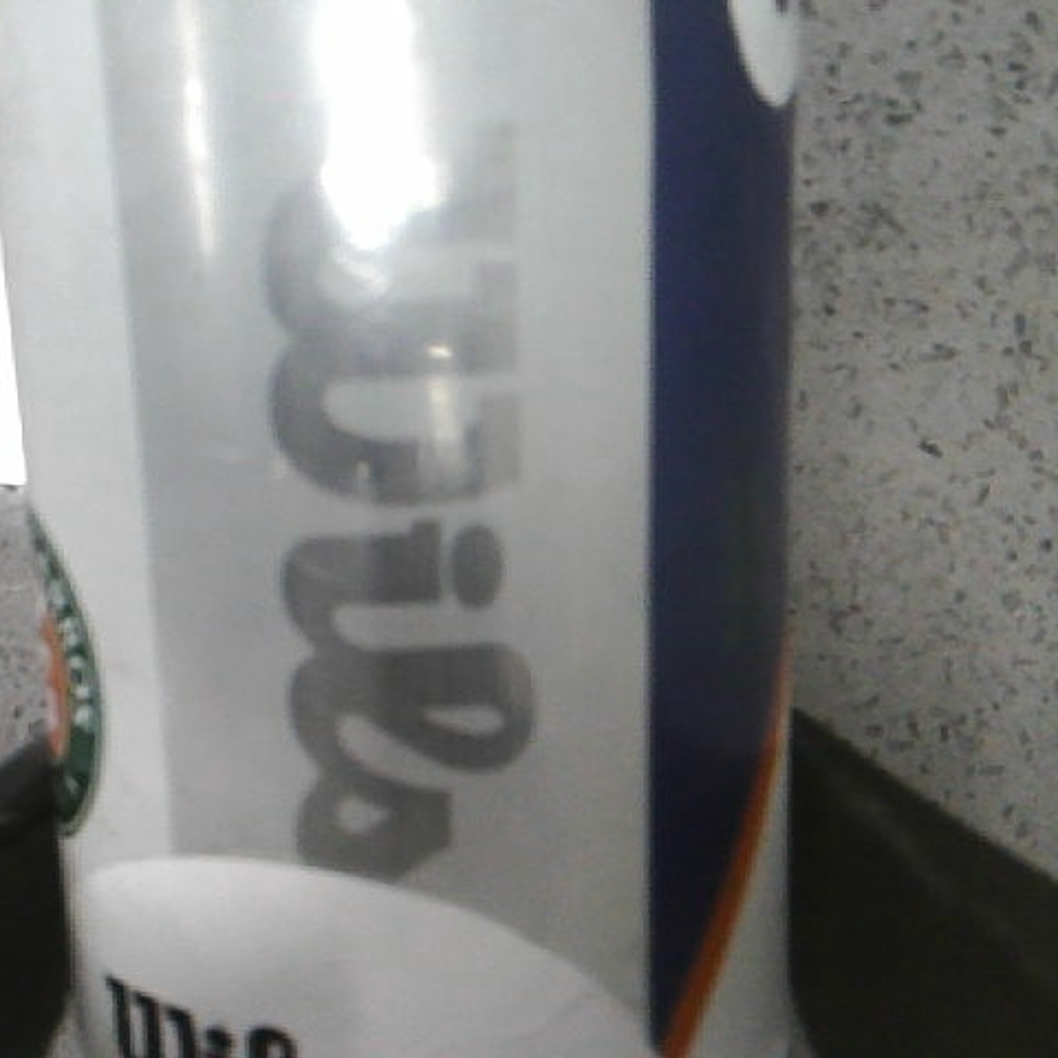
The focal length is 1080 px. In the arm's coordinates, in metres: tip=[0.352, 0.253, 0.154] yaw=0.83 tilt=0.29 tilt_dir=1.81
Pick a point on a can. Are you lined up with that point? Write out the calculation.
Can: pixel (397, 292)
Going straight down, the gripper lands at: (420, 799)
Error right in the image: about -0.007 m
Error up in the image: about 0.051 m
Image right, in the arm's axes = (cos(yaw), sin(yaw)) = (cos(0.83), sin(0.83)) = (0.675, 0.738)
Image up, in the arm's axes = (-sin(yaw), cos(yaw)) = (-0.738, 0.675)
Move = error right * image right + error up * image up = -0.007 * (0.675, 0.738) + 0.051 * (-0.738, 0.675) = (-0.042, 0.029) m
New position = tip + move = (0.352, 0.253) + (-0.042, 0.029) = (0.310, 0.282) m
Distance to move = sqrt((-0.042)^2 + 0.029^2) = 0.051 m
Lined up (within 0.02 m)? 0.051 >= 0.02, so no
